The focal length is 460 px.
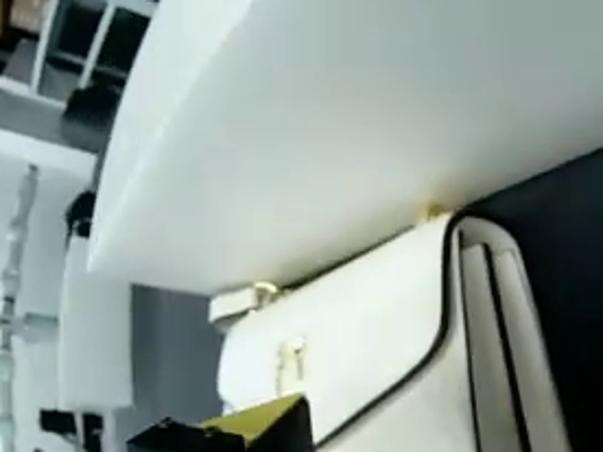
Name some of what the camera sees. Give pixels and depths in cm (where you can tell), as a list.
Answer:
- white bag (383, 407)
- white box (448, 14): 10.4 cm

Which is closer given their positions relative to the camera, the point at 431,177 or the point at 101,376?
the point at 431,177

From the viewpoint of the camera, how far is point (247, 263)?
0.282m

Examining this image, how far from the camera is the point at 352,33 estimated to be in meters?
0.114

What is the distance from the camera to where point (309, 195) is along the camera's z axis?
0.200 meters

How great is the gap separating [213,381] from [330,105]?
0.384 metres

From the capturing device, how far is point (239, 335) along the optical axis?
0.293 m

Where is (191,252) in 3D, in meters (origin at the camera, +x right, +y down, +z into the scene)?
(-0.065, 0.014, 0.264)

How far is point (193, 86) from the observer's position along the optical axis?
137 millimetres

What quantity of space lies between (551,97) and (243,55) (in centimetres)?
9.7

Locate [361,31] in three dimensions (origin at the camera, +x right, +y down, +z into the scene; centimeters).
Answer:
(1.3, -5.0, 11.3)

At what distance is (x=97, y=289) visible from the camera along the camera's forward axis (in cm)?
84.5

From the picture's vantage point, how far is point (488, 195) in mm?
204

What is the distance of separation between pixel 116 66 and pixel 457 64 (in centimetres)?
403.6

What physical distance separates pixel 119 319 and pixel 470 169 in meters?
0.826

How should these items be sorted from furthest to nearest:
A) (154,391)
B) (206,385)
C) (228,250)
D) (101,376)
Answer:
(101,376) → (154,391) → (206,385) → (228,250)

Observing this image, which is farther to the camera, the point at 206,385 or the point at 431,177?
the point at 206,385

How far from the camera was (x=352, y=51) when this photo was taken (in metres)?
0.120
